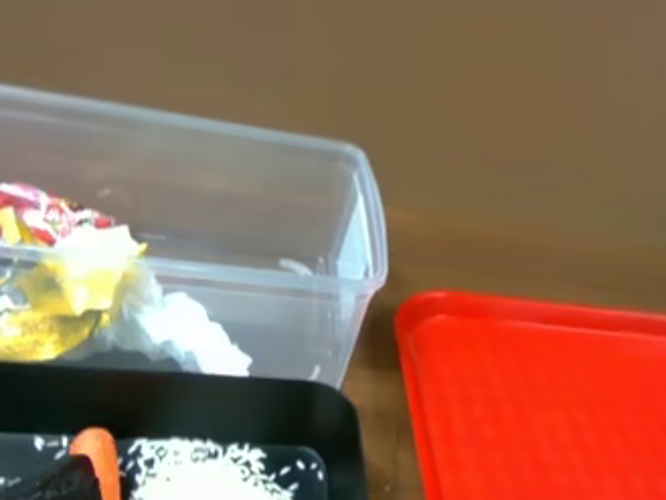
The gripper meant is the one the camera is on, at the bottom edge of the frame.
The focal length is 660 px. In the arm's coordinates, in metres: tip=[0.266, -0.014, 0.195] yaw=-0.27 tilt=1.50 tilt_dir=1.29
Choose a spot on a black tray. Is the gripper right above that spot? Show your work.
Black tray: pixel (347, 478)
Where the gripper would land: below the picture
Gap right in the picture ≈ 0.006 m
Gap up in the picture ≈ 0.162 m
Picture right, in the arm's axes = (cos(yaw), sin(yaw)) = (cos(-0.27), sin(-0.27)) = (0.964, -0.267)
Picture up, in the arm's axes = (-sin(yaw), cos(yaw)) = (0.267, 0.964)
Move = gap right · picture right + gap up · picture up = 0.006 · (0.964, -0.267) + 0.162 · (0.267, 0.964) = (0.049, 0.155) m
Goal = tip + move = (0.266, -0.014) + (0.049, 0.155) = (0.315, 0.141) m
Length of the move = √(0.049² + 0.155²) = 0.163 m
Lined up (within 0.02 m)? 0.163 ≥ 0.02, so no
